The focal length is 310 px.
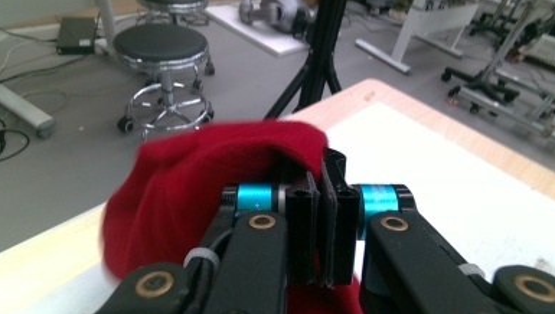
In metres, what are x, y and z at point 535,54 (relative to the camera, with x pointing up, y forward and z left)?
(0.876, 2.623, -2.192)

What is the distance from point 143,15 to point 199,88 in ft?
3.806

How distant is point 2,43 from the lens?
67.07 inches

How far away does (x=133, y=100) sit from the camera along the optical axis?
129.3 centimetres

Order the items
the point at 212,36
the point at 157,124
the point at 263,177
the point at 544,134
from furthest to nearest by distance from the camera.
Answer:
the point at 212,36, the point at 544,134, the point at 157,124, the point at 263,177

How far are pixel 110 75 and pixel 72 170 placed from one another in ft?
2.255

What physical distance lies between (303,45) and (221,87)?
2.694 feet

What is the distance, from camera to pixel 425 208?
0.372 meters

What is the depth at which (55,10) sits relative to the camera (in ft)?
4.582

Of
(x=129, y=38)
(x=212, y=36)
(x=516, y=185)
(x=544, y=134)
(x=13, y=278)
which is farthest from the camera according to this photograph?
(x=212, y=36)

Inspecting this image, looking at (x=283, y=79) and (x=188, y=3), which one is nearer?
(x=188, y=3)

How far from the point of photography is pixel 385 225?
70 millimetres

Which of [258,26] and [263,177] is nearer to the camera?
[263,177]

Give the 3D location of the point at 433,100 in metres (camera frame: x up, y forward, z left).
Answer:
(0.354, 1.931, -0.967)

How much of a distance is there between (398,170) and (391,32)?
106.71 inches

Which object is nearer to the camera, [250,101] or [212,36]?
[250,101]

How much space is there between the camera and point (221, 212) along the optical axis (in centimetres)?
8.2

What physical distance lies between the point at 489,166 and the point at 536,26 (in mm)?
3259

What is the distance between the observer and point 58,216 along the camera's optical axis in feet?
3.302

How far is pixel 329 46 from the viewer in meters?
1.337

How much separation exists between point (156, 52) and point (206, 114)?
38.6cm

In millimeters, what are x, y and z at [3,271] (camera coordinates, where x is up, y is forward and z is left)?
(-99, 270, 237)

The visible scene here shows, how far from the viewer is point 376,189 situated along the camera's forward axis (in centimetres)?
8.4
